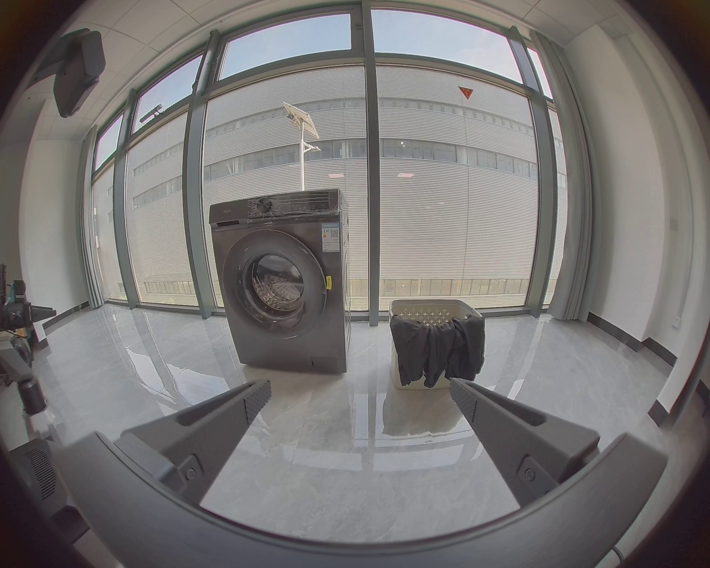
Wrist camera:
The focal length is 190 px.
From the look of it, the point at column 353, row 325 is 1.40 m from the camera.
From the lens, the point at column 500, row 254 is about 1.33 m away.
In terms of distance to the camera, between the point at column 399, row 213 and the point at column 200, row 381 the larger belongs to the point at column 399, row 213.
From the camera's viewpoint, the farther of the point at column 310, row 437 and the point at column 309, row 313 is the point at column 309, row 313.
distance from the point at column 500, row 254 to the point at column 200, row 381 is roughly 2.20 m
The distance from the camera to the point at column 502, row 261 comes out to 1.35 m.
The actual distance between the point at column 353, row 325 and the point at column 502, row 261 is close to 1.33 m.
